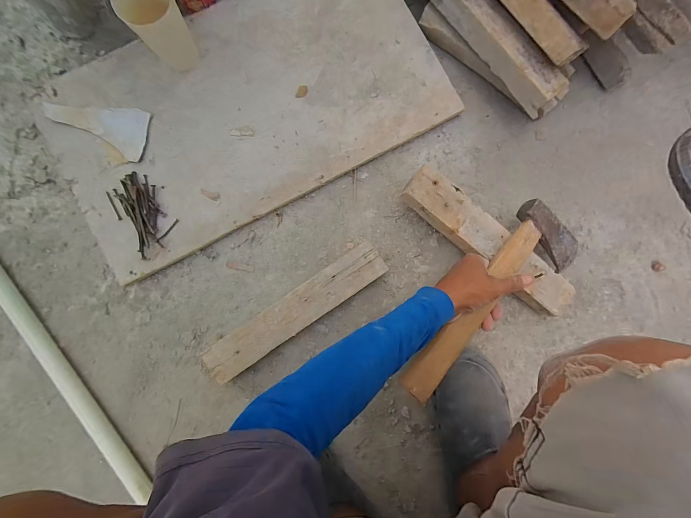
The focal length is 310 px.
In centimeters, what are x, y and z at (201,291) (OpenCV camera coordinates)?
(-23.3, 5.3, 49.6)

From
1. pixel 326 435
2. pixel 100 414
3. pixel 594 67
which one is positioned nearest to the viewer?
pixel 326 435

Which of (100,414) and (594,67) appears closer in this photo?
(100,414)

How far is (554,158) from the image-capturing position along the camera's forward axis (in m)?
0.519

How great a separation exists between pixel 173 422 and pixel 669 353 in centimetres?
57.6

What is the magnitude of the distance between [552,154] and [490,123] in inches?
4.62

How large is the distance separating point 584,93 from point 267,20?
1.808 feet

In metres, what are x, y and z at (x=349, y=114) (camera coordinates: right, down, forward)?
(0.006, -0.239, 0.505)

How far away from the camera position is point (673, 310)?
497 mm

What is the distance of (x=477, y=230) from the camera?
0.453 m

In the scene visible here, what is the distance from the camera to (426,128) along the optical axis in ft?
1.649

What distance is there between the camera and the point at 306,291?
1.512 ft

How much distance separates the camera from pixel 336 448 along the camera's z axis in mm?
477

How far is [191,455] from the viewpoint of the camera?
0.217 m

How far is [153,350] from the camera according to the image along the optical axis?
0.483 meters

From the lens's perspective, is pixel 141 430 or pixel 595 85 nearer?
pixel 141 430

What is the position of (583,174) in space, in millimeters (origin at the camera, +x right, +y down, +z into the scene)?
(399, -141, 514)

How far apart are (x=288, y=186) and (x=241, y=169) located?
0.268ft

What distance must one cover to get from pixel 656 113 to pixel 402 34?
1.518 ft

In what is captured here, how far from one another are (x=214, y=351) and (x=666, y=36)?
0.779 meters

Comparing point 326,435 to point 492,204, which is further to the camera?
point 492,204

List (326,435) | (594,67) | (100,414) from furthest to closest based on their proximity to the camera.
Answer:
(594,67) → (100,414) → (326,435)

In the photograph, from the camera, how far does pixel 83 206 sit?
0.481 metres
